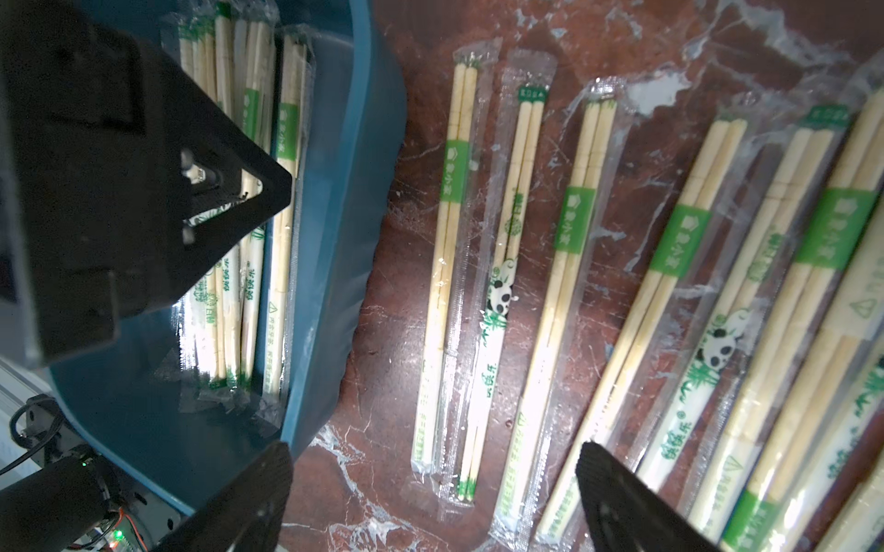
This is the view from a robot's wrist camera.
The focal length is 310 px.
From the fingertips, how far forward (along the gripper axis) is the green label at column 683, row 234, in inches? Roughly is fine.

approx. 2 inches

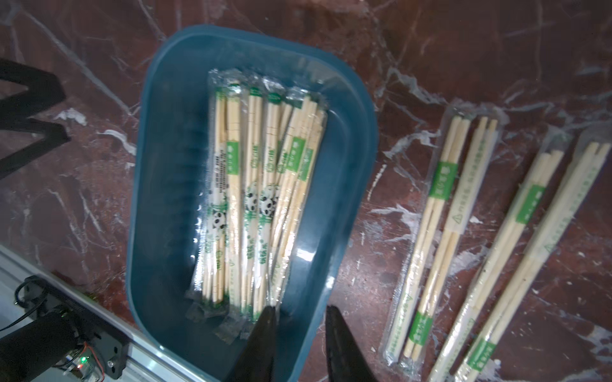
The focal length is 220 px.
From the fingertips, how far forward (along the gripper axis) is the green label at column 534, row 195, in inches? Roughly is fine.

approx. 3 inches

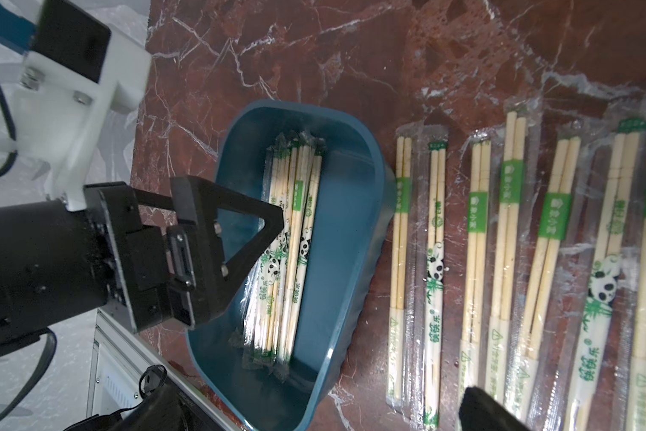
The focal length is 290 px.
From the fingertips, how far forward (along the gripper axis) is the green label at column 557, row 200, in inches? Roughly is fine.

approx. 4 inches

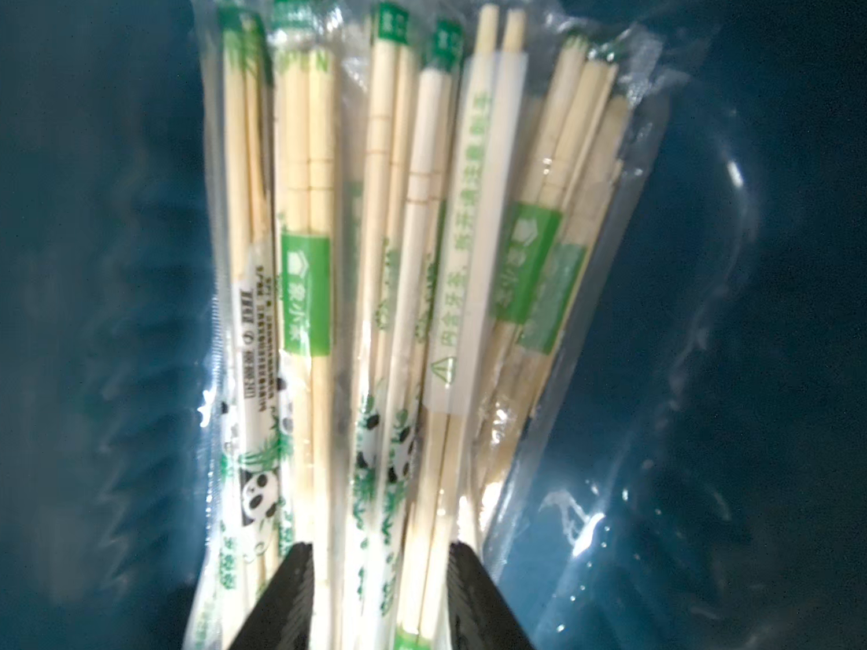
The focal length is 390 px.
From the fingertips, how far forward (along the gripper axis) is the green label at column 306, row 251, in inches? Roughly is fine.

approx. 1 inch

